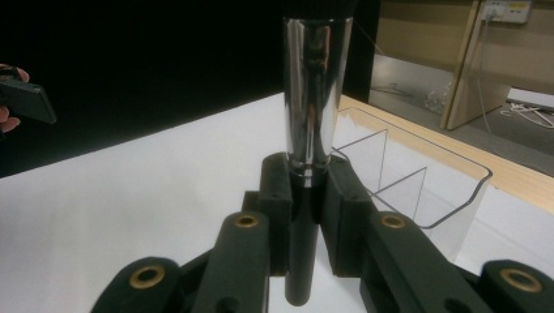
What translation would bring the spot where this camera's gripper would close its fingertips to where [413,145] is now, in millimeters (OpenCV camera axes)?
(99, -15, 110)

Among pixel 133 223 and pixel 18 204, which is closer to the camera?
pixel 133 223

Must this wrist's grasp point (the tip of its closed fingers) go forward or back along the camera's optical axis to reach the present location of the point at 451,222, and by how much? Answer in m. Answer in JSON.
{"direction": "forward", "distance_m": 0.058}

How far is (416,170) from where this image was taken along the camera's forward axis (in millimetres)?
228

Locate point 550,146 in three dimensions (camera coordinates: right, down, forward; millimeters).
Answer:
(1464, -52, 1509)

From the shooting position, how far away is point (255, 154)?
402 millimetres

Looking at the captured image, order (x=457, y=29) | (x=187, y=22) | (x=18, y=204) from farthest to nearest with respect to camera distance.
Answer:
(x=457, y=29) > (x=187, y=22) > (x=18, y=204)

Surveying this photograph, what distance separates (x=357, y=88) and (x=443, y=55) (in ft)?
2.209

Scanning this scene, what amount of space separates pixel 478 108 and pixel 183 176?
1.954 meters

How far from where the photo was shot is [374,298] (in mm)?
66

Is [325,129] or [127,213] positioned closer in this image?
[325,129]

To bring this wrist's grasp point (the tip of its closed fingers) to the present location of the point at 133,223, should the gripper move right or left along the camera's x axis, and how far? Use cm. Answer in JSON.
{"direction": "left", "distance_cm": 16.3}

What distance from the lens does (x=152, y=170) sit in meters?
0.390

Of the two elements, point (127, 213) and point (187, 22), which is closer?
point (127, 213)

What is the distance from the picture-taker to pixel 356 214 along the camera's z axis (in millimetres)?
71

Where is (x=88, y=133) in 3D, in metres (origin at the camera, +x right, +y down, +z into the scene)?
(-0.321, -0.039, 0.480)

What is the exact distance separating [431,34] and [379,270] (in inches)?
73.80

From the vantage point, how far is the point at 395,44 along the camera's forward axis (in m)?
1.801

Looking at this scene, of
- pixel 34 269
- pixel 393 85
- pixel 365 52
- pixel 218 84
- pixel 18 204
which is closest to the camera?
pixel 34 269

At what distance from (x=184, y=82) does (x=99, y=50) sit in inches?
5.35

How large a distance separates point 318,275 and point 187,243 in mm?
129

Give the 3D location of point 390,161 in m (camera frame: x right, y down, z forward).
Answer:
(0.100, 0.004, 0.249)

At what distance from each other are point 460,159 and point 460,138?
1.734 m

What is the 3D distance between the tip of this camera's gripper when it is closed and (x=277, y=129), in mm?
348

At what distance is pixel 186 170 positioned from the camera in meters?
0.384

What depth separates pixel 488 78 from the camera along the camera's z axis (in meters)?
1.457

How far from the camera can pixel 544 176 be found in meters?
0.347
